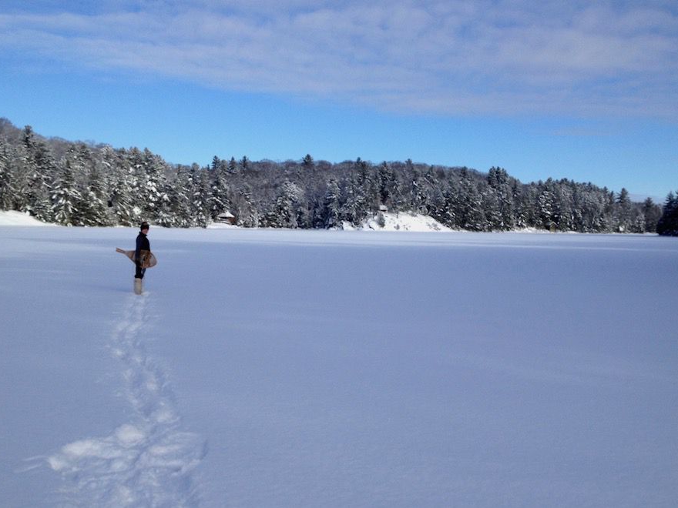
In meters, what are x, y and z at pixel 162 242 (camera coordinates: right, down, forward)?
(-11.53, -0.78, 34.81)

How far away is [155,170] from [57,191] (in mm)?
18182

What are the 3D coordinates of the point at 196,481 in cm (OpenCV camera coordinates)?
(-92, 147, 344)

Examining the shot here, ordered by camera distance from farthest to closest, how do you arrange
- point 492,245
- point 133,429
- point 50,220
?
point 50,220, point 492,245, point 133,429

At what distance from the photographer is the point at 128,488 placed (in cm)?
338

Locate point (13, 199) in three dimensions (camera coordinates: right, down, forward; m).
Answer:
(-40.32, -6.74, 66.61)

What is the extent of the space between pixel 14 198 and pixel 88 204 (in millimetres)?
10862

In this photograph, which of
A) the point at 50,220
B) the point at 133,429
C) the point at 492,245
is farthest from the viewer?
the point at 50,220

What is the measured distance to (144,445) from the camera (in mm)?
3949

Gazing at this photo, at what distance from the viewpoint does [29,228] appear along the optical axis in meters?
50.3

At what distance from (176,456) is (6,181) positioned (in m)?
74.3

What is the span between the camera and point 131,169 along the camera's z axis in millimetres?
76243

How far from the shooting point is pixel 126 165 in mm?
78033

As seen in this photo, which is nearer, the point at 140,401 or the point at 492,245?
the point at 140,401

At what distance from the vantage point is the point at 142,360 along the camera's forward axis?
6.26 metres

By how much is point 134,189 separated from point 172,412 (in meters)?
74.3

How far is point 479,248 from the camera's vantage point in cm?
3400

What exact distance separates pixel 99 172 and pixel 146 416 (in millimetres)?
69127

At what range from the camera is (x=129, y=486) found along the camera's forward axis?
3.40m

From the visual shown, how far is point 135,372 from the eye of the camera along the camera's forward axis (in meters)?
5.78

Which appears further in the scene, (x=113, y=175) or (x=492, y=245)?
(x=113, y=175)

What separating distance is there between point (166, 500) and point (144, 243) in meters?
9.46
